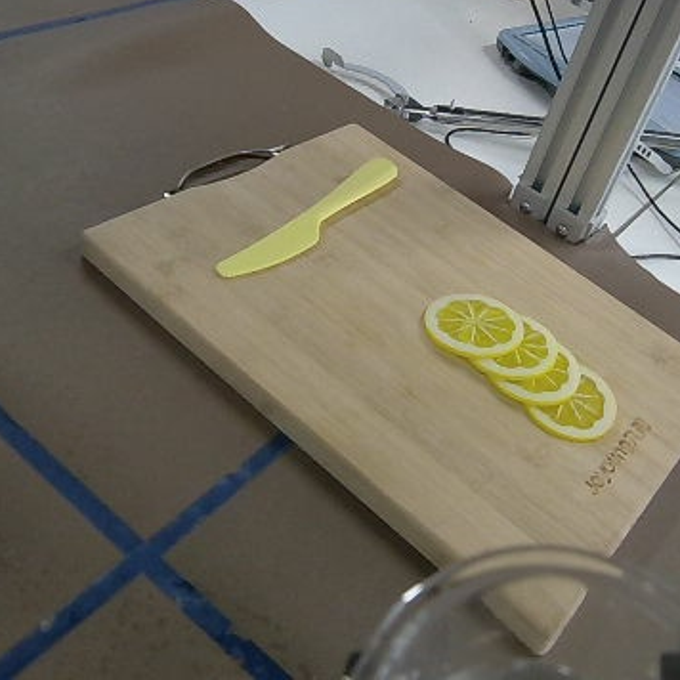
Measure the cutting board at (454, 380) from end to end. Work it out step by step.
Physical size ≈ 32.8 cm
Edge pixels: (185, 191), (641, 512)
Size in pixels = √((641 - 185)² + (512 - 191)²) = 558 px
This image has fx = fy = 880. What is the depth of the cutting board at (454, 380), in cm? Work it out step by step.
Distance from the camera = focal length × physical size / size in pixels = 880 × 32.8 / 558 = 51.7 cm
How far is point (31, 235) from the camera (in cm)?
51.2
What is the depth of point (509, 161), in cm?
93.9
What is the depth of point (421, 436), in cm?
45.4
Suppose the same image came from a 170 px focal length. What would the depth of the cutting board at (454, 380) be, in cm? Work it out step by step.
Distance from the camera = focal length × physical size / size in pixels = 170 × 32.8 / 558 = 10.0 cm
